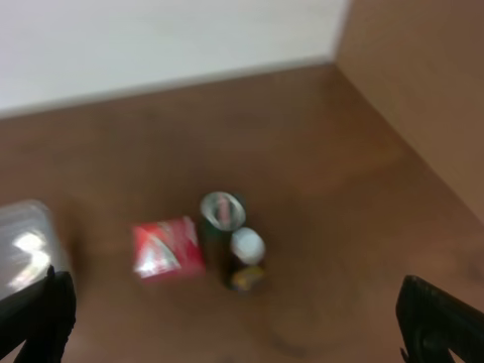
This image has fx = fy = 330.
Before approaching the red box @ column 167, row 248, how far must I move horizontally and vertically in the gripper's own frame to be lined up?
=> Left by 3.6 inches, down by 7.7 inches.
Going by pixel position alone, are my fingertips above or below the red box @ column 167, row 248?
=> Below.
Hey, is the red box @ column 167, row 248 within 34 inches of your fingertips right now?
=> Yes.
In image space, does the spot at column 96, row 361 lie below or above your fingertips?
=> Below.
